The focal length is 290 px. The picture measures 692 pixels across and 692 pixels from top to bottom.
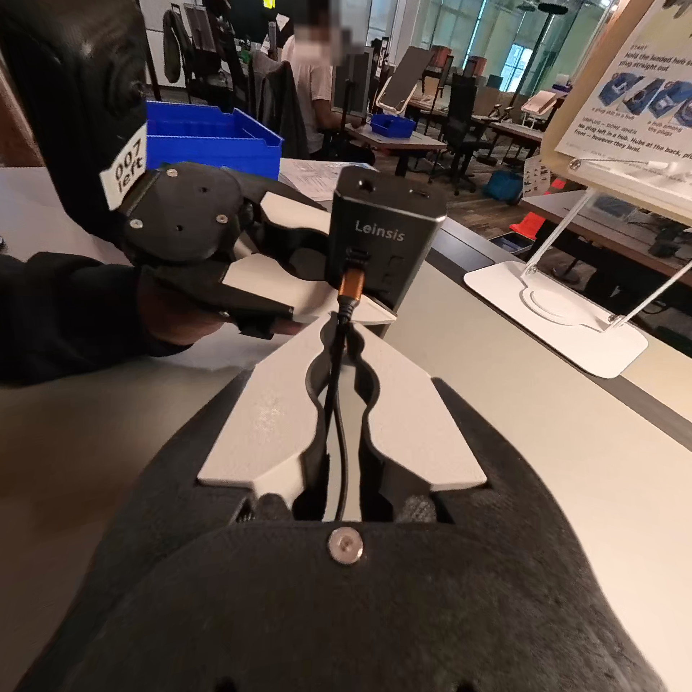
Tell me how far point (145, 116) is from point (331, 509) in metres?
0.24

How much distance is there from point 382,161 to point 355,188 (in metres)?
4.88

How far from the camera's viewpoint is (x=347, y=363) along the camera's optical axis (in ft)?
0.94

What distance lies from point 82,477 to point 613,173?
0.59 meters

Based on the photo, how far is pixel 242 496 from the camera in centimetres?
6.1

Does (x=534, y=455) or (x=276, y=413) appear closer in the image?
(x=276, y=413)

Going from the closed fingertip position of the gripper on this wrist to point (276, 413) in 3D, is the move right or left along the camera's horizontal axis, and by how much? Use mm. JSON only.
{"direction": "left", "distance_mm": 18}

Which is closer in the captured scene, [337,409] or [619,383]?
[337,409]

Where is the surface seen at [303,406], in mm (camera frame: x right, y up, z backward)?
(-12, -17, -84)

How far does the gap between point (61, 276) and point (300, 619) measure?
0.27 m

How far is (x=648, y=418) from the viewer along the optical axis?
30.4 centimetres

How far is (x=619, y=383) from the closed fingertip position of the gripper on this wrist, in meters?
0.37

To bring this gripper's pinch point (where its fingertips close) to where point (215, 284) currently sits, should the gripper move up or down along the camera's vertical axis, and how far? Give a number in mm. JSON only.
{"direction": "up", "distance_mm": 19}

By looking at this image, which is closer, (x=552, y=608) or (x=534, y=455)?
(x=552, y=608)

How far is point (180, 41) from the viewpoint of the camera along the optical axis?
3.07 metres

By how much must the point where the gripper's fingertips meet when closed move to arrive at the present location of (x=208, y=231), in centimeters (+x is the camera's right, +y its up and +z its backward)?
(-7.4, 4.9, -0.5)

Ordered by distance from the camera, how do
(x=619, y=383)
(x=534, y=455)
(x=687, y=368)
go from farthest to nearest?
(x=687, y=368) > (x=619, y=383) > (x=534, y=455)

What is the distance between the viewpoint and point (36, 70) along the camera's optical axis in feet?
0.29

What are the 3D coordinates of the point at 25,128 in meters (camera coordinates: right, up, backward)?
(-2.130, 1.445, -1.931)

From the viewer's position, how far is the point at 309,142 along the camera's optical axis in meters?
2.07

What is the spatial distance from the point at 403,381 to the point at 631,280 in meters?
1.74

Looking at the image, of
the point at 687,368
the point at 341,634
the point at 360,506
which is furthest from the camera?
the point at 687,368

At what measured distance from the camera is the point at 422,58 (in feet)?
7.56

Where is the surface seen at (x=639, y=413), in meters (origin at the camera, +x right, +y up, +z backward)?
(0.311, -0.072, -0.308)

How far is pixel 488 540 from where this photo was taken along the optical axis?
0.06m

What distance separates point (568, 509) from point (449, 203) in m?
3.86

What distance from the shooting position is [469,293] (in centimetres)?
42.4
